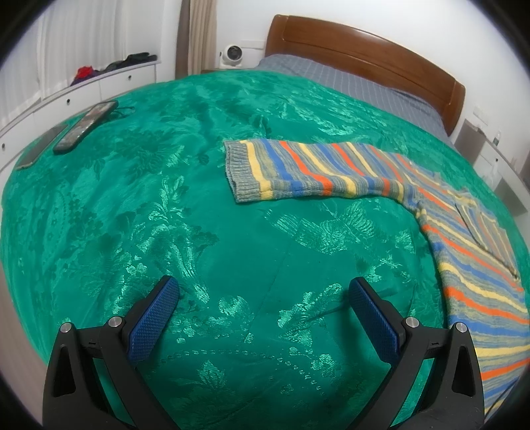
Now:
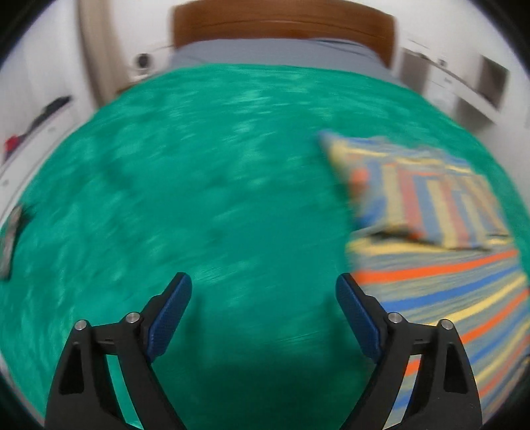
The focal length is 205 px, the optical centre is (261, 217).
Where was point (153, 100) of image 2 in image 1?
[257, 84]
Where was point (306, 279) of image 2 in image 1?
[397, 220]
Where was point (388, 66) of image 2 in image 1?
[449, 133]
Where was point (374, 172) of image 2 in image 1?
[433, 191]
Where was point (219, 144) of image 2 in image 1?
[328, 130]
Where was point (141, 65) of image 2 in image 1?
[231, 56]
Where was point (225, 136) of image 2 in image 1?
[332, 128]
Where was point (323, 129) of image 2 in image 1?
[400, 153]
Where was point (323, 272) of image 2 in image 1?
[406, 221]
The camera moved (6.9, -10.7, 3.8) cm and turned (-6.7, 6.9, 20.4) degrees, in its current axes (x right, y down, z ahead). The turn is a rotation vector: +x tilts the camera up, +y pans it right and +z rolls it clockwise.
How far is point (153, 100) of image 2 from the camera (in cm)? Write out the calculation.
Same point in image 1: (257, 84)
Lens distortion: too large to triangulate
Estimated depth ≈ 43.1 cm
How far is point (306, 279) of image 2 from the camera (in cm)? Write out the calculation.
Same point in image 1: (397, 220)
Lens distortion: too large to triangulate
Estimated depth ≈ 14.4 cm
